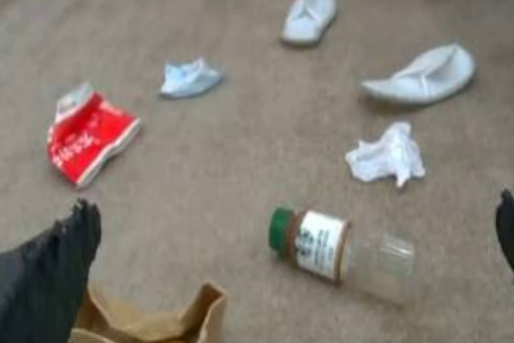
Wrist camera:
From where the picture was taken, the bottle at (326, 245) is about 53.6 cm away.
